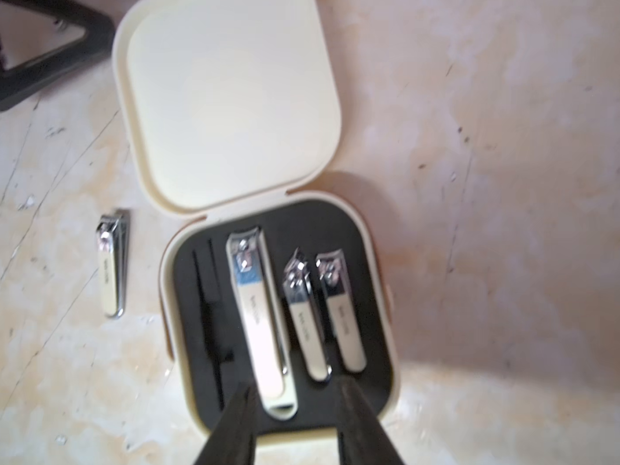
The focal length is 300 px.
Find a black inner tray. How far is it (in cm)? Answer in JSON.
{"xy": [312, 225], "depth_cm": 14.1}
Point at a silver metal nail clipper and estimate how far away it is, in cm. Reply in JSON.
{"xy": [330, 260], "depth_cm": 14.0}
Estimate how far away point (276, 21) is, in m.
0.15
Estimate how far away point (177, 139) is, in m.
0.16
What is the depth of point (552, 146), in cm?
13.6
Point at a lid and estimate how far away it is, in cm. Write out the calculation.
Pixel: (227, 92)
Endpoints: (123, 112), (329, 64)
Size in pixels = √((329 − 123)² + (112 − 64)²) = 212 px
Real size ≈ 11.3 cm
Depth = focal length × real size ÷ size in pixels = 300 × 11.3 ÷ 212 = 16.0 cm
